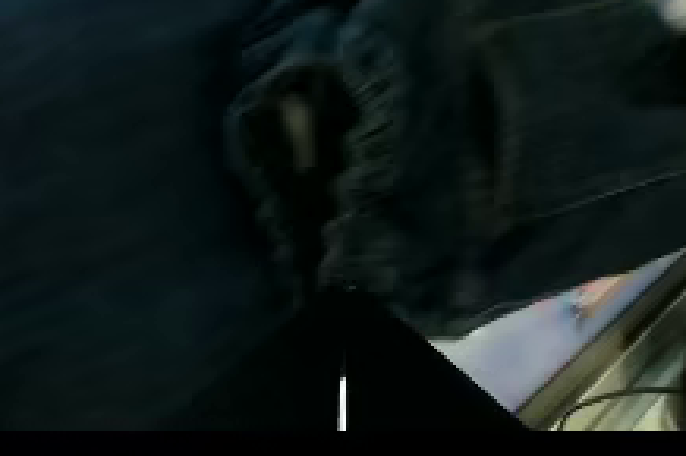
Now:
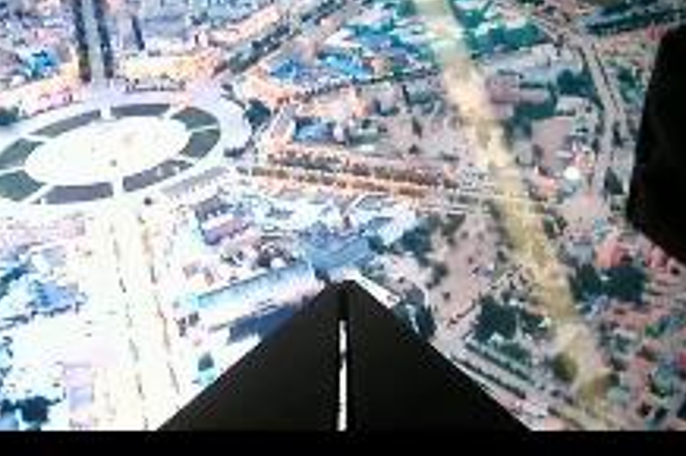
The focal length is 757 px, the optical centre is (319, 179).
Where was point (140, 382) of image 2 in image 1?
out of view
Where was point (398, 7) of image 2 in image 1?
out of view
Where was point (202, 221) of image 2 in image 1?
out of view
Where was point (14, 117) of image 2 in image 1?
out of view
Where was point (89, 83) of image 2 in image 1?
out of view
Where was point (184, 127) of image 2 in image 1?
out of view
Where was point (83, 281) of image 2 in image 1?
out of view
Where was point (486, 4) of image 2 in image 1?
out of view
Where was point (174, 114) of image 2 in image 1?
out of view
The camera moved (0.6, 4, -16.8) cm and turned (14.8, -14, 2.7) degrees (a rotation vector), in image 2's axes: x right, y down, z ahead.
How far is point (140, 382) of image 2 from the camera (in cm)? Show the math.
Same point in image 1: out of view, so can't triangulate
Depth by eye: about 48.6 cm
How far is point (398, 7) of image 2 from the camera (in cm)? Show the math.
Same point in image 1: out of view, so can't triangulate
Depth by eye: about 65.7 cm
